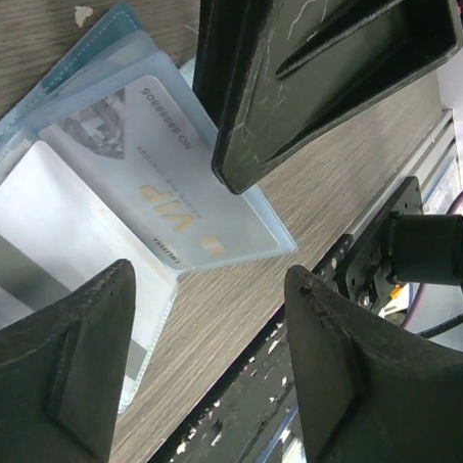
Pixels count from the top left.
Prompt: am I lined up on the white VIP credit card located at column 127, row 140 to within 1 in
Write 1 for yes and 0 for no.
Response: 0

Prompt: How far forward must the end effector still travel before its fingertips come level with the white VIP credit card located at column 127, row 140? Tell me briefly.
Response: Around 1.2 in to go.

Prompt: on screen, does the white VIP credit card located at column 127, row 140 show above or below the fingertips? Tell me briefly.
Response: In the 2D image, the white VIP credit card located at column 127, row 140 is above the fingertips.

